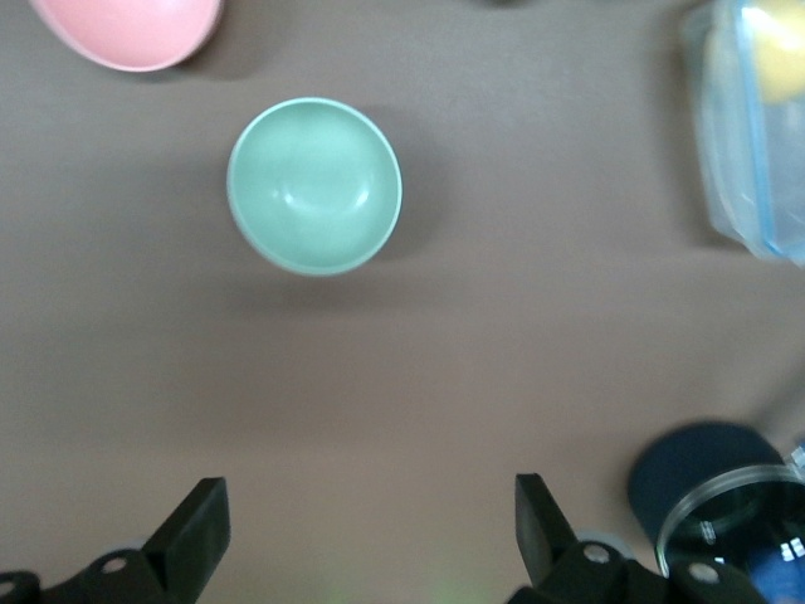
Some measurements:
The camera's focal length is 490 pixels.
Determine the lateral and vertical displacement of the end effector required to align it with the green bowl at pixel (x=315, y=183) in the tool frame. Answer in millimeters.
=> left: 65 millimeters, up: 134 millimeters
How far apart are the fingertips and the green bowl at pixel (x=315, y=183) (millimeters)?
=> 315 millimeters
